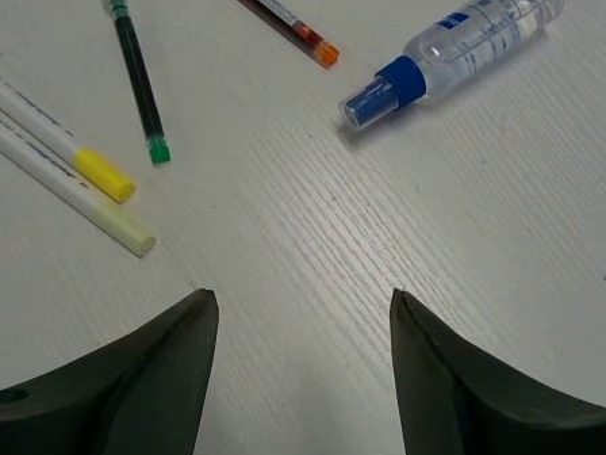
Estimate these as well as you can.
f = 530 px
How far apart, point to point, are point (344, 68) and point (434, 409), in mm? Around 227 millimeters.
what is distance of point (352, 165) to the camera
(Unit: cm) Somewhere near 27.1 centimeters.
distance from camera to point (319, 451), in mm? About 231 millimeters from the camera.
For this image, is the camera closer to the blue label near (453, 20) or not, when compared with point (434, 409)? No
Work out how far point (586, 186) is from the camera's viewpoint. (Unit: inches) I'd estimate 10.4 inches.
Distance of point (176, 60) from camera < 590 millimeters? Yes
